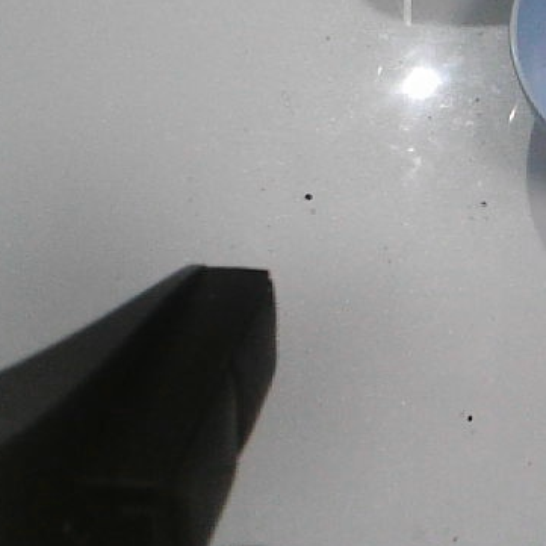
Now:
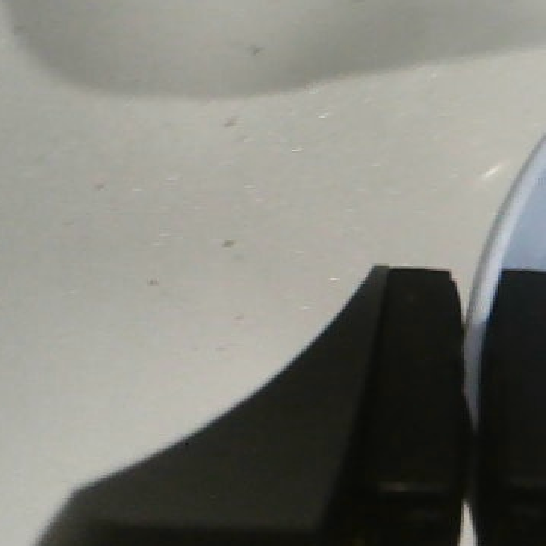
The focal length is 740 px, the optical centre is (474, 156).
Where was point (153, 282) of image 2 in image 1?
[440, 116]
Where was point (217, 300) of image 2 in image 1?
[479, 131]
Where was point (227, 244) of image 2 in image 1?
[488, 99]
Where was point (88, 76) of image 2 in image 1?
[414, 0]
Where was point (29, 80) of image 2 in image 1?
[379, 0]
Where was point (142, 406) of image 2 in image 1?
[426, 188]
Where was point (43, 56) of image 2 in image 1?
out of view
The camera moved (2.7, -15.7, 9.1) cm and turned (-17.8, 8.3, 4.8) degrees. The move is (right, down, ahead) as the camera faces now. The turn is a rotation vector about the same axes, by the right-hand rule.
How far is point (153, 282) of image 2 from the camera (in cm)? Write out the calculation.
Match in image 1: (440, 116)
Lens distortion: small
Corrected for the turn = (440, 116) rotated by (17.8, -8.3, -4.8) degrees = (310, -122)
Parallax in y = -122 - 282 = -404 px
Pixels from centre = -122 - 156 = -278 px
Depth = (focal length · move down - pixels from centre · move ahead) / parallax = (740 · (-15.7) - (-278) · 9.1) / (-404) = (-11618 - (-2529.8)) / (-404) = -9088.2 / (-404) = 22.5 cm
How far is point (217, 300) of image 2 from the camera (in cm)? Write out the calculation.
Match in image 1: (479, 131)
Lens distortion: small
Corrected for the turn = (479, 131) rotated by (17.8, -8.3, -4.8) degrees = (355, -107)
Parallax in y = -107 - 300 = -407 px
Pixels from centre = -107 - 156 = -263 px
Depth = (focal length · move down - pixels from centre · move ahead) / parallax = (740 · (-15.7) - (-263) · 9.1) / (-407) = (-11618 - (-2393.3)) / (-407) = -9224.7 / (-407) = 22.7 cm
